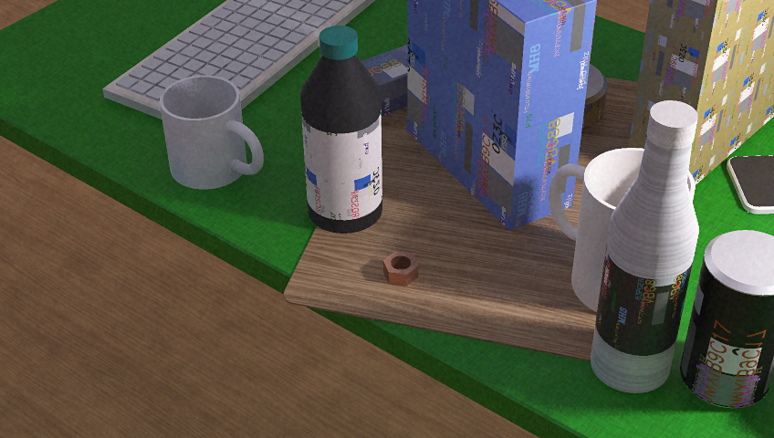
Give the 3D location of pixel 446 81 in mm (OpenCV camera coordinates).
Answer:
(52, -119, 1047)

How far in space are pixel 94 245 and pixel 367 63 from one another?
1.236m

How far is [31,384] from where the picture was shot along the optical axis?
200.6 centimetres

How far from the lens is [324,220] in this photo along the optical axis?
1.035m

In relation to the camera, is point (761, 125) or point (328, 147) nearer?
point (328, 147)

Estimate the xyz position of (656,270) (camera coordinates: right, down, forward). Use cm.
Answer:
(18.2, 3.5, 81.7)

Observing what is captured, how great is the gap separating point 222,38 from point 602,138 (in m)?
0.406

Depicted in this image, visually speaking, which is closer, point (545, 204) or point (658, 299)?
point (658, 299)

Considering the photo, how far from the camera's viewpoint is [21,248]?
2268mm

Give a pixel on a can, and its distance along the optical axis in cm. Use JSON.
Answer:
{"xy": [732, 322], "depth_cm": 83.0}

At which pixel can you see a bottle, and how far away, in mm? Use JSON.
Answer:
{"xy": [648, 259], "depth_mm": 812}

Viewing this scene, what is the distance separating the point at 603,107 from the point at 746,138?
135mm

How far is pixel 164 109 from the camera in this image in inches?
41.49

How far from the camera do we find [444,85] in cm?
105.3

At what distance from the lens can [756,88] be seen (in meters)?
1.093

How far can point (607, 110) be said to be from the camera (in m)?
1.174

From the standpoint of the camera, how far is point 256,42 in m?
1.249

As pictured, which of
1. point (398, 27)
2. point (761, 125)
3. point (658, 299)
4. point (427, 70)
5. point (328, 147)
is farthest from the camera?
point (398, 27)

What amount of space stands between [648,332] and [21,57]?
0.739m
